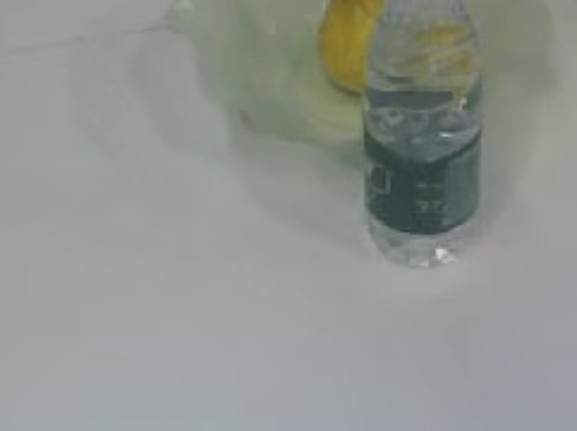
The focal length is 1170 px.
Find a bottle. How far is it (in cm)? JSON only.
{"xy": [424, 51], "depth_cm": 52.6}
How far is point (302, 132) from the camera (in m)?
0.672
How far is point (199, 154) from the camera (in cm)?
67.8
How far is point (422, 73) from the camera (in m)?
0.531
